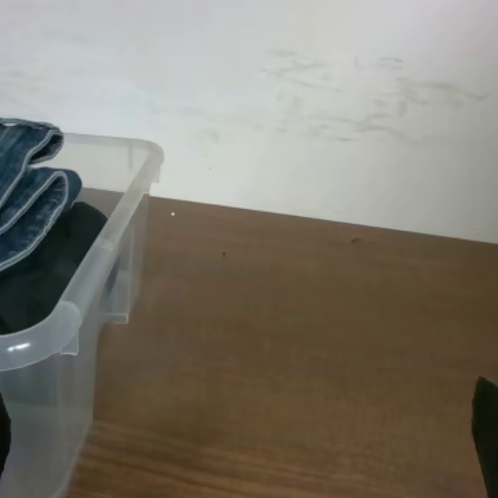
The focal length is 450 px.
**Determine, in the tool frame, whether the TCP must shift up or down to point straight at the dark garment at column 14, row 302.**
down

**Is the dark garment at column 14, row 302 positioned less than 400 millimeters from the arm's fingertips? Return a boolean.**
true

